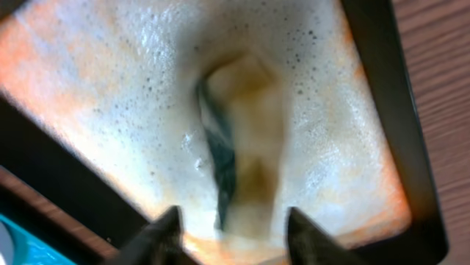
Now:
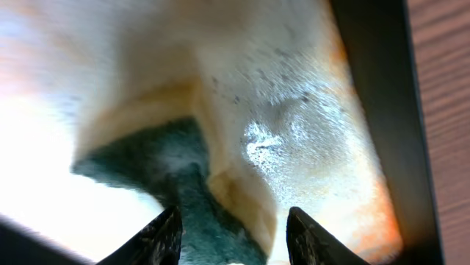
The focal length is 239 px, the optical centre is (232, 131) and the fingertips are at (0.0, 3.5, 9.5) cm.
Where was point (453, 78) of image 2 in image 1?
[449, 58]
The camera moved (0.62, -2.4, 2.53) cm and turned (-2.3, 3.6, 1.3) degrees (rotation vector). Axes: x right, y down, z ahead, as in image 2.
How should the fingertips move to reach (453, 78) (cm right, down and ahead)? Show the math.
Same point in image 1: (449, 58)
Lens distortion: small
Without the rotation = (449, 58) rotated by (2.3, -3.6, -1.3) degrees = (424, 47)
Disparity in y = 47 - 78 = -31 px
Pixels from centre = 47 - 131 = -84 px
Depth = (focal length · move down - pixels from centre · move ahead) / disparity = (239 · (-2.4) - (-84) · 2.53) / (-31) = (-573.6 - (-212.52)) / (-31) = -361.08 / (-31) = 11.6 cm
Right of the camera = (x - centre x) · depth / focal length = (453 - 232) · 11.6 / 239 = 10.7 cm
Down from the camera = (y - centre y) · depth / focal length = (78 - 131) · 11.6 / 239 = -2.6 cm
From the fingertips = (right, down, depth) - fingertips = (10.7, -2.6, 11.6) - (0.0, 3.5, 9.5) = (10.7, -6.1, 2.1) cm
Between the fingers? no
